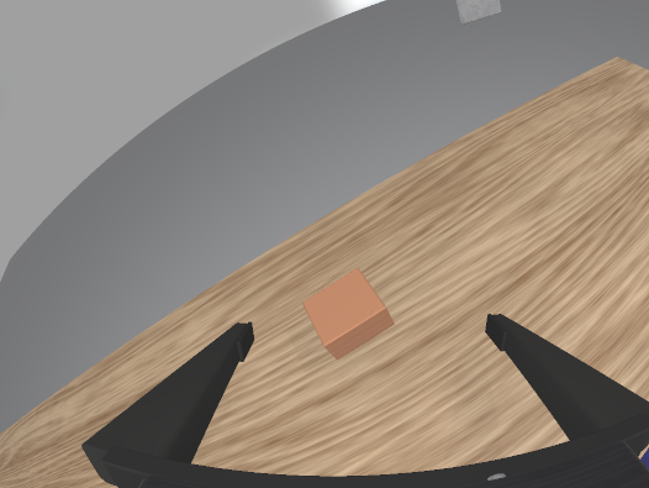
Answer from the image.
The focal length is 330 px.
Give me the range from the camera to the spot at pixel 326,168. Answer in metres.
The camera is 1.444 m from the spot at pixel 326,168.
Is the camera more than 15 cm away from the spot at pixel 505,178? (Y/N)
Y
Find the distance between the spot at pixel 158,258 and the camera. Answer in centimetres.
It's 154.0 cm away.
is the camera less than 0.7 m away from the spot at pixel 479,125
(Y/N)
N
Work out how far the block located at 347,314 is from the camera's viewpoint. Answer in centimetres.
Close to 15.5 cm.
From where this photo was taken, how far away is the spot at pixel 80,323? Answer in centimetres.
Depth: 151.7 cm.
